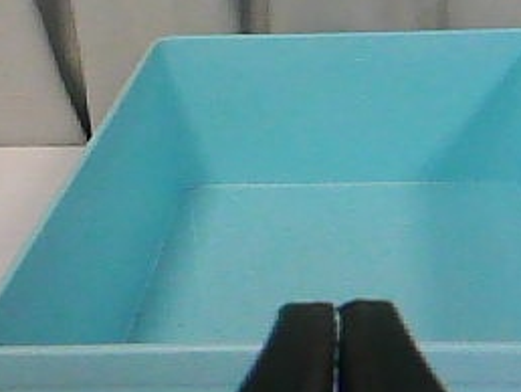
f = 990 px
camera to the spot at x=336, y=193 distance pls approximately 613 mm
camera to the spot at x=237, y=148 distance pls approximately 616 mm
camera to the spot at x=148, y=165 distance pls approximately 547 mm
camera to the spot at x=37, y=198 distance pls approximately 636 mm
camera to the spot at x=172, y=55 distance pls approximately 589 mm
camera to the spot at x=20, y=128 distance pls approximately 691 mm
